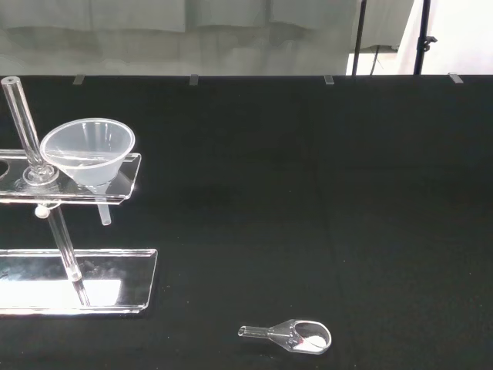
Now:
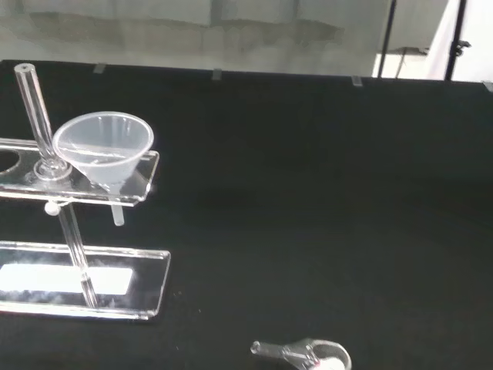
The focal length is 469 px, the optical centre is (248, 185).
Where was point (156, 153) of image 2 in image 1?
[139, 155]
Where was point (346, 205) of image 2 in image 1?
[323, 197]
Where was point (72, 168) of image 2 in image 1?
[59, 172]
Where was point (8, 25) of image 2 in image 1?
out of view
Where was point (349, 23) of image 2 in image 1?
[319, 25]
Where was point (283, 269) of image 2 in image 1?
[265, 259]
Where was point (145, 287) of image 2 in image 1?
[135, 284]
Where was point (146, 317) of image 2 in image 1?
[137, 311]
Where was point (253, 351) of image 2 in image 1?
[240, 334]
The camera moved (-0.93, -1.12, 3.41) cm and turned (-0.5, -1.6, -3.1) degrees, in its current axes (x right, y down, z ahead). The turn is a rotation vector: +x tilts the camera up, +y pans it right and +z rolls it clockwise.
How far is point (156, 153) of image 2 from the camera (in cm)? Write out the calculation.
In image 1: (139, 155)
Lens distortion: small
With the camera's turn undone = (139, 155) rotated by (0.5, 1.6, 3.1) degrees = (155, 146)
Shift in y = 146 - 153 = -7 px, too small to triangulate
Depth ~ 49.2 cm
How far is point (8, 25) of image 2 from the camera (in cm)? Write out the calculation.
In image 1: out of view, so can't triangulate
Depth ~ 103.2 cm
